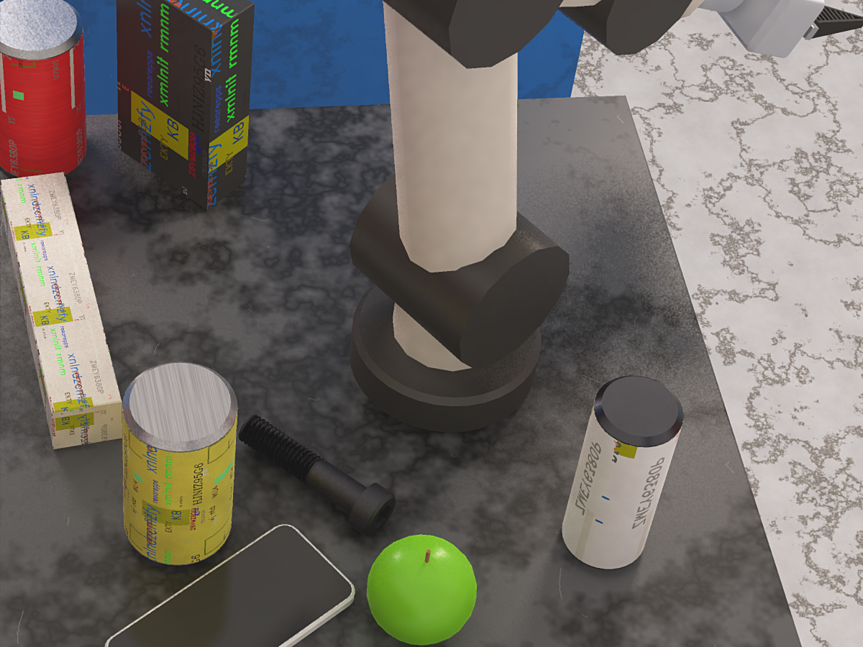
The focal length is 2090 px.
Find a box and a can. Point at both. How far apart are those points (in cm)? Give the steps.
Box: pixel (60, 311), depth ≈ 134.9 cm
Can: pixel (621, 471), depth ≈ 122.7 cm
Offset in the image plane ≈ 36.2 cm
Depth offset = 134.9 - 122.7 = 12.2 cm
Distance = √(offset in the image plane² + depth offset²) = √(36.2² + 12.2²) = 38.2 cm
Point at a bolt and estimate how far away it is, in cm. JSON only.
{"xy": [321, 476], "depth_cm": 130.2}
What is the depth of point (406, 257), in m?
1.293
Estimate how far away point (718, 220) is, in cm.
278.5
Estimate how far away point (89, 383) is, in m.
1.312
